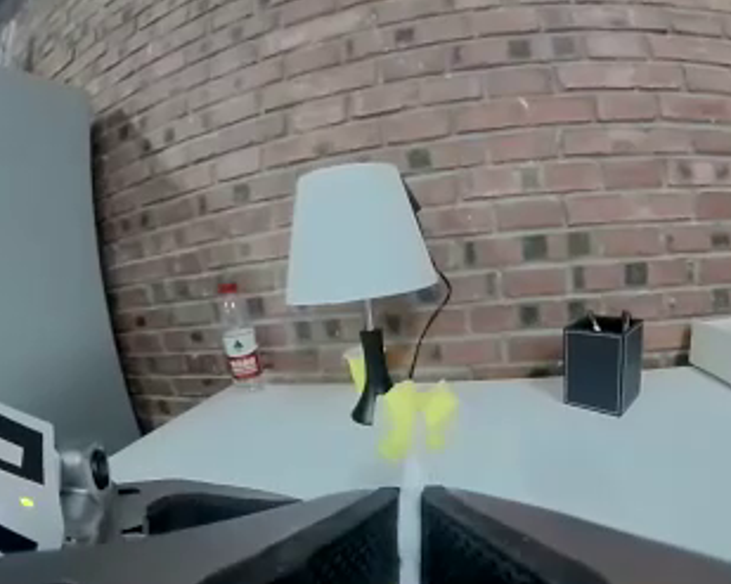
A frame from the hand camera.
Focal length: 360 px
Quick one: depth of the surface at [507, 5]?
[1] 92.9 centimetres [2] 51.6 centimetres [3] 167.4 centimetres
[2] 51.6 centimetres
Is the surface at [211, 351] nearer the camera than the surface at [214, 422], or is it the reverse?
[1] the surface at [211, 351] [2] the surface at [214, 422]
[2] the surface at [214, 422]
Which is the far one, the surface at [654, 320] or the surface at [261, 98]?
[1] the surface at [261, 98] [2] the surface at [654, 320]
[1] the surface at [261, 98]
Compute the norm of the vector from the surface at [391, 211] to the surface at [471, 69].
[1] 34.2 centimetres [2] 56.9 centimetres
[1] 34.2 centimetres
